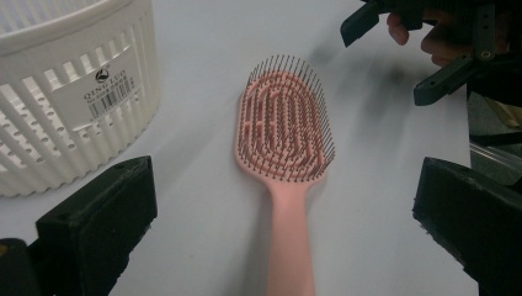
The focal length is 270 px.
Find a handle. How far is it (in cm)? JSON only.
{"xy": [291, 271], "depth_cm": 13.7}
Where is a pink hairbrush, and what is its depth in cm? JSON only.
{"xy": [285, 153], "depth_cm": 19.5}
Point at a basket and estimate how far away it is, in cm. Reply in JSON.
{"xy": [80, 88], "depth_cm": 13.0}
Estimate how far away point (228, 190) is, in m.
0.188
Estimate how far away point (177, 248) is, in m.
0.160
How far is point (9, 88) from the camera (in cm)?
10.9
